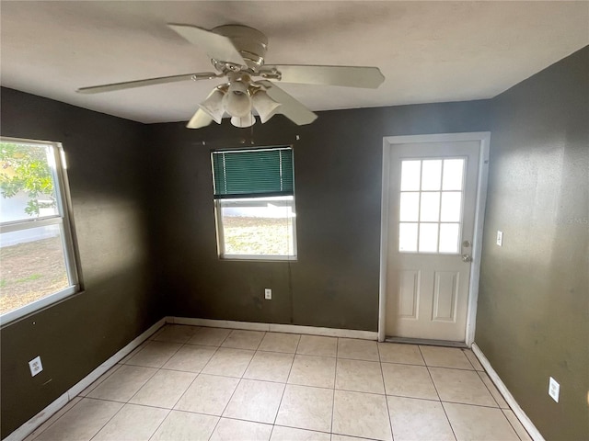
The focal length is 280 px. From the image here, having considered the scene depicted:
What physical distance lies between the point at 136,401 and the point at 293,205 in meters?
2.07

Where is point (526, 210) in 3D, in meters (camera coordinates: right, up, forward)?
(1.55, 0.06, 1.85)

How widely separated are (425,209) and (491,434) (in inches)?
66.9

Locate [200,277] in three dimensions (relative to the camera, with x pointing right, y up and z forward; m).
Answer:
(-1.06, -0.65, 3.13)

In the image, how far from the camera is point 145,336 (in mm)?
2984

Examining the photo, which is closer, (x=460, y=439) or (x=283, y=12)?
(x=283, y=12)

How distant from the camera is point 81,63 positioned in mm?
1462

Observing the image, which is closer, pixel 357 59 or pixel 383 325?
pixel 357 59

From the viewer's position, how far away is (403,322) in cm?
283

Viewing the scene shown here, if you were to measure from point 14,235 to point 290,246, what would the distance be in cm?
212

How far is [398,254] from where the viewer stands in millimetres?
2719

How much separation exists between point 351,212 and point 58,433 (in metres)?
2.74

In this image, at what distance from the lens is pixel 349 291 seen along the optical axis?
9.28ft

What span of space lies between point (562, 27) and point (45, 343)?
3474mm

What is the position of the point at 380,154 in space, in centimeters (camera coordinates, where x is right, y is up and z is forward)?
(80, 61, 257)

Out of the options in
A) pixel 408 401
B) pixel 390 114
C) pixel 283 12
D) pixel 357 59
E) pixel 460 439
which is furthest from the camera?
pixel 390 114

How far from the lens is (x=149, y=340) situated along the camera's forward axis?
9.76 ft

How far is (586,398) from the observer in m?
1.37

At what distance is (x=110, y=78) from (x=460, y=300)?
10.8 ft

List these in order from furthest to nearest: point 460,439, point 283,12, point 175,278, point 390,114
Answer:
point 175,278
point 390,114
point 460,439
point 283,12

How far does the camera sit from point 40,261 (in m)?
2.02

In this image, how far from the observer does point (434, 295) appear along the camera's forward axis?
2.71 meters

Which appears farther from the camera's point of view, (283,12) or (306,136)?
(306,136)
